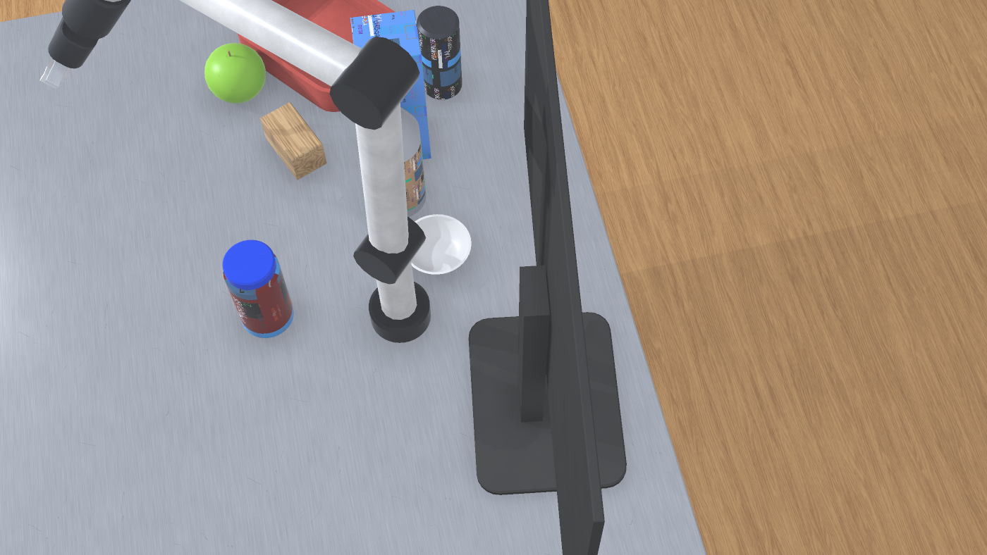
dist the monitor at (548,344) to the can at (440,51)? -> Roughly 0.48 m
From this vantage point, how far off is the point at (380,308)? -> Roughly 1.51 m
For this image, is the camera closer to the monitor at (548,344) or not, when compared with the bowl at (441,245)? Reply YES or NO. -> YES
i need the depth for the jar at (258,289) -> Roughly 1.43 m
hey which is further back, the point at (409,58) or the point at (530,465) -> The point at (530,465)
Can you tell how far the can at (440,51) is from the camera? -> Roughly 1.61 m
